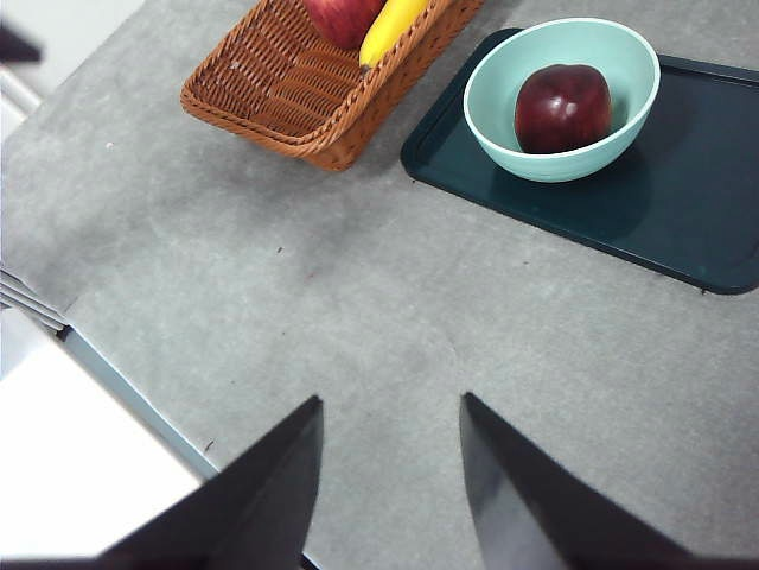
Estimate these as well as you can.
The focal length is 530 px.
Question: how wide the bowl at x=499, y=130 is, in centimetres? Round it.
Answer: 12

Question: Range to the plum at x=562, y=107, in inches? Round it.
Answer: 13

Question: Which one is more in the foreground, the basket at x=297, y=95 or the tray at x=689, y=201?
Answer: tray

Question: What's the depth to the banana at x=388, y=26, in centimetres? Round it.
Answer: 44

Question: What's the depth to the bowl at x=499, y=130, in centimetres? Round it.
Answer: 39

